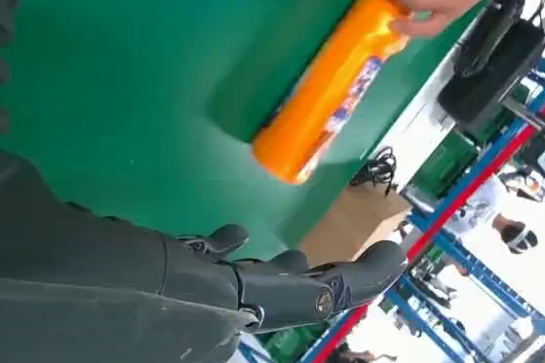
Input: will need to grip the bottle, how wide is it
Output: approx. 69 mm
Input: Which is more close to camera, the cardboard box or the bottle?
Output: the bottle
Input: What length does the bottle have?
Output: approx. 230 mm
